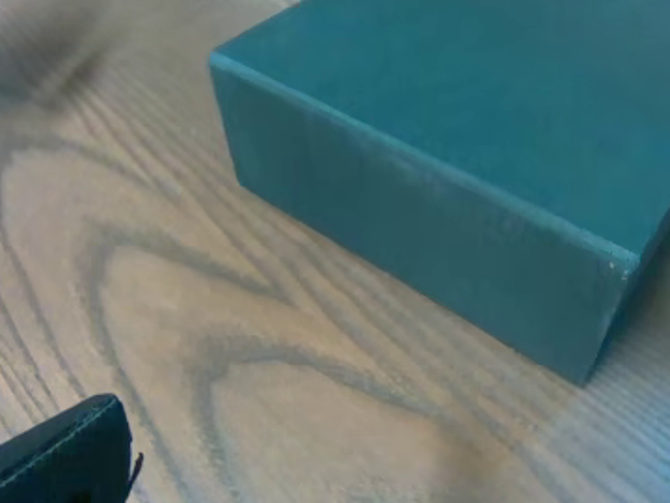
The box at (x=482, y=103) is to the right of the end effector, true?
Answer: yes
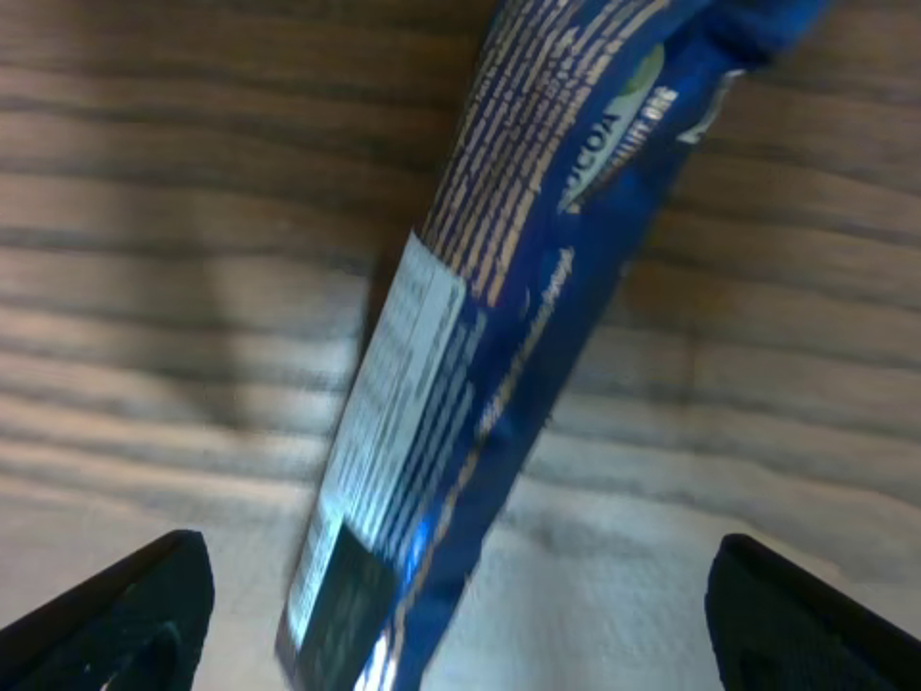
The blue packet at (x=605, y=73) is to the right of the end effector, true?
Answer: yes
